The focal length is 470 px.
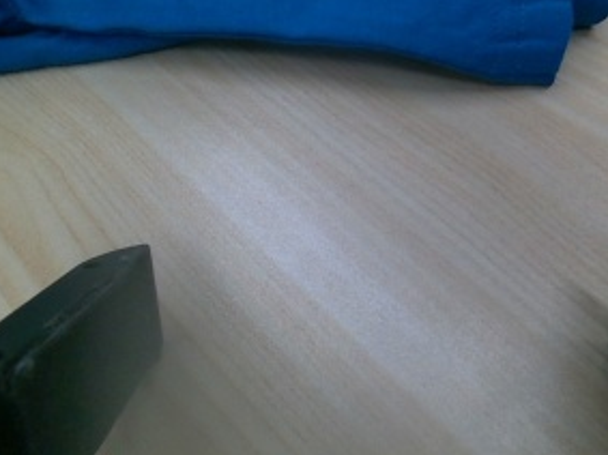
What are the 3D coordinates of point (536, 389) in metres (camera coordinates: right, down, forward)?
(0.046, 0.032, 0.088)

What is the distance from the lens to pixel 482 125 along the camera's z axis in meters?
0.119

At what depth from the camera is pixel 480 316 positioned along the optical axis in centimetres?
9.6

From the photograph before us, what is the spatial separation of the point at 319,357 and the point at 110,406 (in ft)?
0.129

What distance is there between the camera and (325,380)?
9.2 centimetres

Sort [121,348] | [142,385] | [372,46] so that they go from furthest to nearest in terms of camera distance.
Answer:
1. [372,46]
2. [142,385]
3. [121,348]

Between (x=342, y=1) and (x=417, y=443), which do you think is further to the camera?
(x=342, y=1)

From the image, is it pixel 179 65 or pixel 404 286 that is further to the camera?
pixel 179 65

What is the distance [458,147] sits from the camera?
0.381 feet

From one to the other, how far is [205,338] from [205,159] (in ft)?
0.149

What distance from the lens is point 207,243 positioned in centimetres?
10.9

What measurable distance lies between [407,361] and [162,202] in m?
0.067

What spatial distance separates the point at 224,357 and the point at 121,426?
0.074 ft

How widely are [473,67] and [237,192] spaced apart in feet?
0.230

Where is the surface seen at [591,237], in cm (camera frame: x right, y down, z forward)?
(6.6, 0.2, 10.2)

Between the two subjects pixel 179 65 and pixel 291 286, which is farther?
pixel 179 65

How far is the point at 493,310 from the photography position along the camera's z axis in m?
0.096

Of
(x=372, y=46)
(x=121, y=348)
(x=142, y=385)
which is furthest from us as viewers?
(x=372, y=46)

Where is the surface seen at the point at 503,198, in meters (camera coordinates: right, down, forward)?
(0.048, -0.007, 0.108)

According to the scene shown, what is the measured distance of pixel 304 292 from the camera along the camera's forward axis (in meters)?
0.101

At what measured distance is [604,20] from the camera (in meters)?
0.134

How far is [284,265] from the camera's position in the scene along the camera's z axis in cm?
10.5

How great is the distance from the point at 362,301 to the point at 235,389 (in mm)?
31
